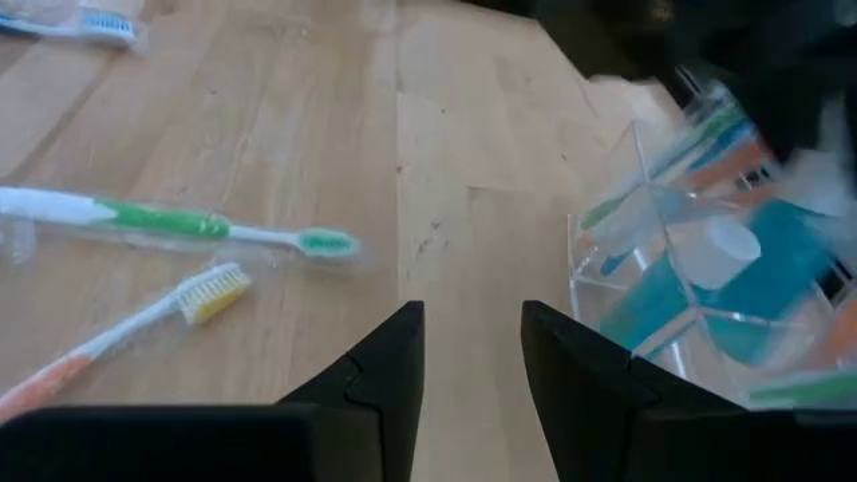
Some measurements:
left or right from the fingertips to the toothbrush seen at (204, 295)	Left
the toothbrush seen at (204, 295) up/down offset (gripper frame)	Down by 1.2 inches
